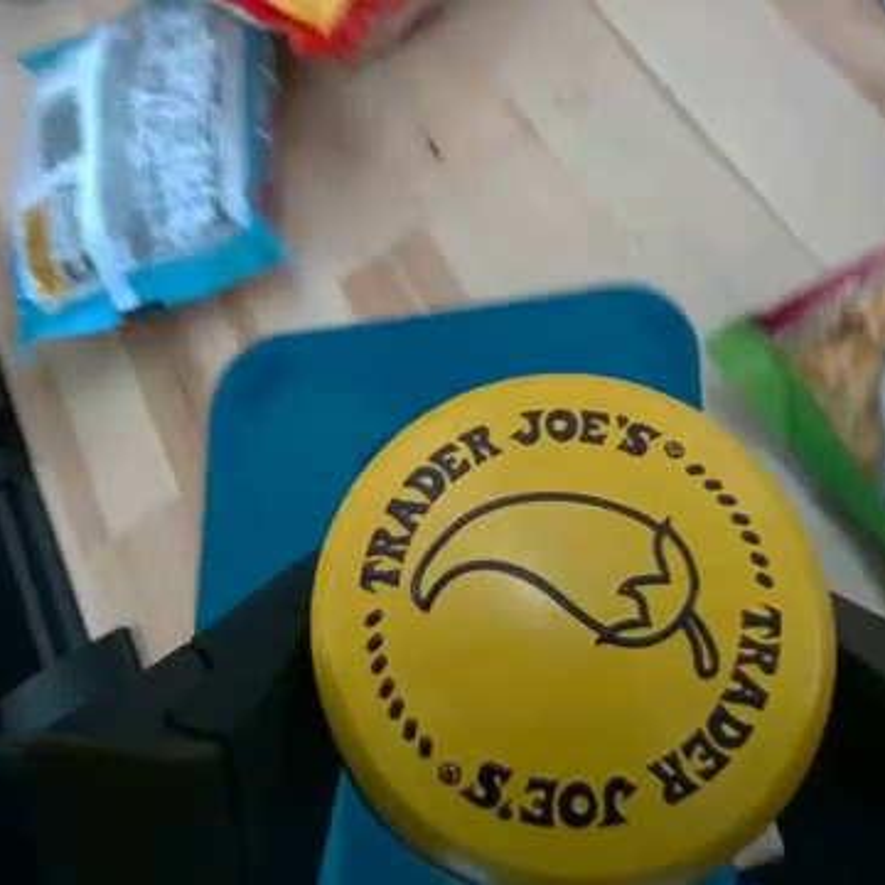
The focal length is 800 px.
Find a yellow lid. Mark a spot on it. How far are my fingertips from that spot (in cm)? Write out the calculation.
Where the fingertips would meet: at (547, 582), depth ≈ 10.9 cm
Yellow lid: at (576, 635), depth ≈ 7.2 cm
Forward = object depth - fingertip depth = 7.2 - 10.9 = -3.7 cm
Right of the fingertips ≈ -0.1 cm
Down from the fingertips ≈ -0.2 cm
Straight-line distance = sqrt(forward^2 + right^2 + down^2) = sqrt((-3.7)^2 + (-0.1)^2 + (-0.2)^2) = 3.7 cm
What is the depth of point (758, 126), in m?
0.26
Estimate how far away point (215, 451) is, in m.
0.28
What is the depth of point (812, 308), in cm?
21.2
